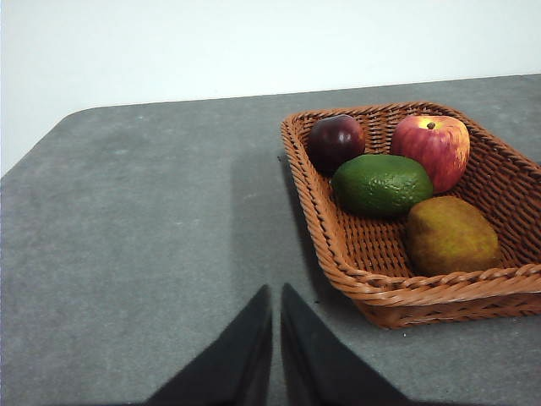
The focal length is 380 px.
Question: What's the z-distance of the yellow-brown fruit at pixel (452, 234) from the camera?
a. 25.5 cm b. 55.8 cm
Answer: a

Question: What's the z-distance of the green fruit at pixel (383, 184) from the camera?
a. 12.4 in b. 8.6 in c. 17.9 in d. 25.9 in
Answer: a

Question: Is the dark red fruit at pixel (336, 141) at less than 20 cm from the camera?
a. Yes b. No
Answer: b

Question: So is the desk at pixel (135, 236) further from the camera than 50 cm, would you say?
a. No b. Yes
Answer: a

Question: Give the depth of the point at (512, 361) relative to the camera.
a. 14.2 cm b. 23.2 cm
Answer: b

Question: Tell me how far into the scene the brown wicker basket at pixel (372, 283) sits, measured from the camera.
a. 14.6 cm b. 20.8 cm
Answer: b

